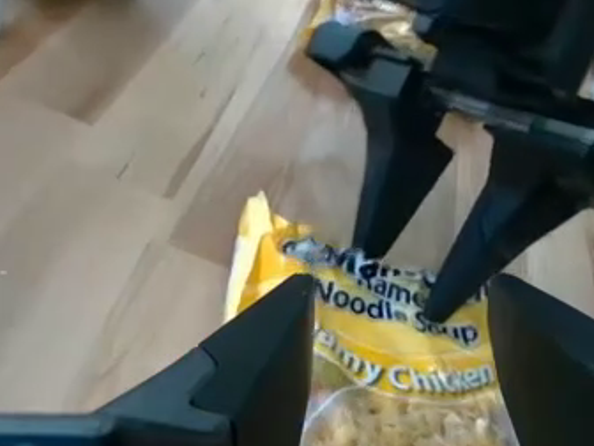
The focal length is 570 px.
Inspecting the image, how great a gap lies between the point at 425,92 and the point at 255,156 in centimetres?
9.0

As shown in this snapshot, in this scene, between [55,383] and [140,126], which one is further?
[140,126]

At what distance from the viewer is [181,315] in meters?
0.216

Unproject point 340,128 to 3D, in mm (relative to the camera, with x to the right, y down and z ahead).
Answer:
(25, -53, 317)

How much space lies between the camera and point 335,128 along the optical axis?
1.038 feet

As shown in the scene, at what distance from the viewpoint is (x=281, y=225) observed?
21.9cm

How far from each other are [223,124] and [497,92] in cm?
13.9

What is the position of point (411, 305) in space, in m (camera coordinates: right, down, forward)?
(0.043, 0.030, 0.211)

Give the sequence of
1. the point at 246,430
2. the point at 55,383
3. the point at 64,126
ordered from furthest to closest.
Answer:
the point at 64,126, the point at 55,383, the point at 246,430

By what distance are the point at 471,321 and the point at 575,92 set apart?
0.310 ft

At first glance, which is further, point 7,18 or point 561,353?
point 7,18

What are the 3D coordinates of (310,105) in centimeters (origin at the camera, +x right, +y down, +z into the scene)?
(0.8, -6.6, 32.2)

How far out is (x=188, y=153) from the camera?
26.8cm

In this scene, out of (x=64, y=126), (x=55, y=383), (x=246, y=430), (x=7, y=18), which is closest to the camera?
(x=246, y=430)

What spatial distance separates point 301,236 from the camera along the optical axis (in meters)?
0.215

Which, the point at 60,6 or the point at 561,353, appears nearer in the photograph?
the point at 561,353

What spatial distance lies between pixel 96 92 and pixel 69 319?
0.118 m

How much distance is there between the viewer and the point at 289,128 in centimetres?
30.3

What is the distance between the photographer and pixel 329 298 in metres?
0.201

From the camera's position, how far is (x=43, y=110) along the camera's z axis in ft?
0.841

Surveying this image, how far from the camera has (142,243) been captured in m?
0.230

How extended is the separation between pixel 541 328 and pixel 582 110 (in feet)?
0.404

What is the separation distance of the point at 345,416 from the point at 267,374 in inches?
4.39
